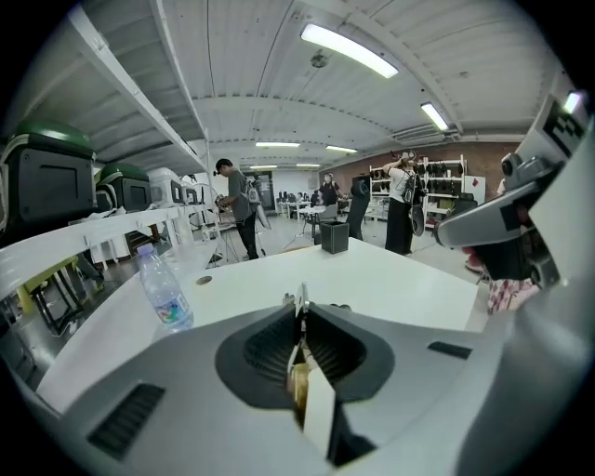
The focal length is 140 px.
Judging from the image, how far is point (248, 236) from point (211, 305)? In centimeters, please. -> 167.7 cm
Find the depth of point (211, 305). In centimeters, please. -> 31.1 cm
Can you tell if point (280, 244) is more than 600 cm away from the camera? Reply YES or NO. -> NO
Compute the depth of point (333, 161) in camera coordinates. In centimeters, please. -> 494.6 cm
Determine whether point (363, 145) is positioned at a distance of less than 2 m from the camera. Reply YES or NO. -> NO
